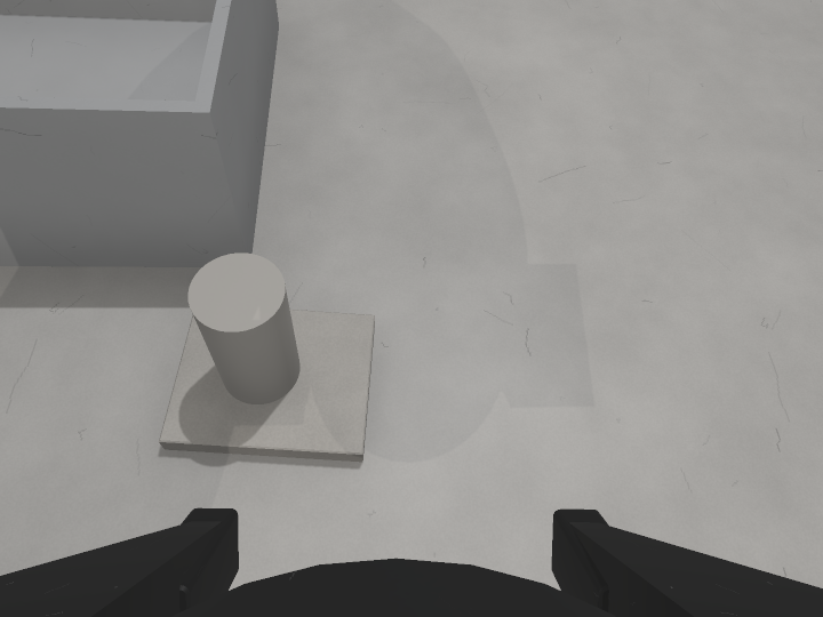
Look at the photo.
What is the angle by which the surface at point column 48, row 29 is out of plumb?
90 deg
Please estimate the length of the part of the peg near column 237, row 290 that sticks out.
2 in
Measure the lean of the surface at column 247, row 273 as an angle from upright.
90 deg
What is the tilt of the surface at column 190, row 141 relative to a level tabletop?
90 deg
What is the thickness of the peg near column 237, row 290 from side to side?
1 in
